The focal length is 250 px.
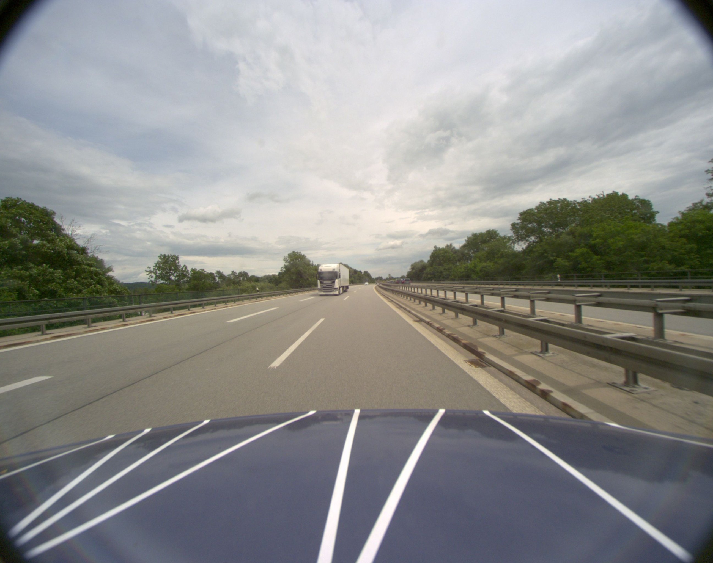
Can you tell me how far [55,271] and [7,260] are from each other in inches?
155

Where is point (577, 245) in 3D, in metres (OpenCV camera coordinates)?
(31.68, -5.66, 36.09)

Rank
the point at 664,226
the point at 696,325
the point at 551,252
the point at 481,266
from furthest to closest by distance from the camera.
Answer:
the point at 481,266, the point at 551,252, the point at 664,226, the point at 696,325

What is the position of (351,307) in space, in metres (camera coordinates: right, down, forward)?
(-0.41, 1.48, 15.78)

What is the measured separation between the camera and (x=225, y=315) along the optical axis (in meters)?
13.3

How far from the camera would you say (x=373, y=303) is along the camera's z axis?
58.9ft

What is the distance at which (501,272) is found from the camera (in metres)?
59.2

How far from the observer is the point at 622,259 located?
29.9 meters

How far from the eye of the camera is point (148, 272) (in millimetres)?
55201

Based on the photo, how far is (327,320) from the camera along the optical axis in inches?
429

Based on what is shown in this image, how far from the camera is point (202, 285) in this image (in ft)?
215

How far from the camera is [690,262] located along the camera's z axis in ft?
86.0

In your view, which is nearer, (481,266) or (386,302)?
(386,302)

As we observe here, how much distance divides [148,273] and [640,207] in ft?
349

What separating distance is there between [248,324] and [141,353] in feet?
14.2

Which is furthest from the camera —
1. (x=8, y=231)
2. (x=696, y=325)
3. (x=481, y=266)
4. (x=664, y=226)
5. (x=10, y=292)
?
(x=481, y=266)

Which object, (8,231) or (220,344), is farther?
(8,231)

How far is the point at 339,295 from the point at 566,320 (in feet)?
80.0

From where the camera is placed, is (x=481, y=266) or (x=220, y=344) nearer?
(x=220, y=344)

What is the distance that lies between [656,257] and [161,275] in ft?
273

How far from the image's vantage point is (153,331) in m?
9.17

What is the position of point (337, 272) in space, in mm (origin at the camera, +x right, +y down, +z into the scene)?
(-2396, -1461, 29939)

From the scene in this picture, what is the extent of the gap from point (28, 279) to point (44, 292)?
2.03 meters
